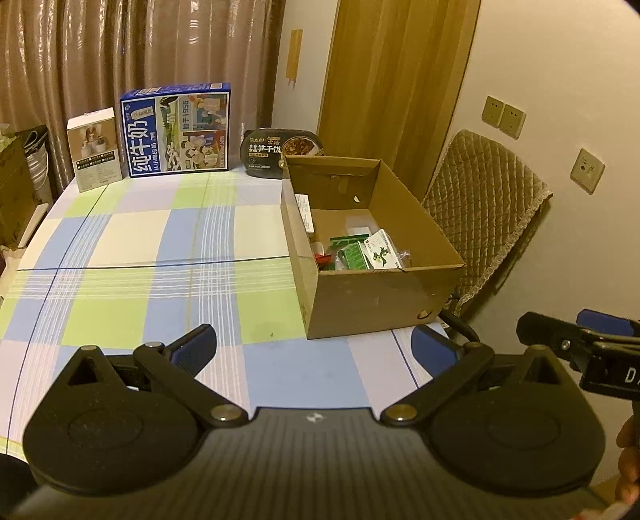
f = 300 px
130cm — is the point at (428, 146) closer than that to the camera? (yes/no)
Yes
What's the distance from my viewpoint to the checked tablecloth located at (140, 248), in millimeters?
484mm
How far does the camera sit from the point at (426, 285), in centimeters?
36.9cm
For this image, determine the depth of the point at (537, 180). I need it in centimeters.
59.8cm
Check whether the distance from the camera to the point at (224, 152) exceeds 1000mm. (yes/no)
No
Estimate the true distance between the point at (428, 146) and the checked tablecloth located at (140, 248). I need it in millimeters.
964mm
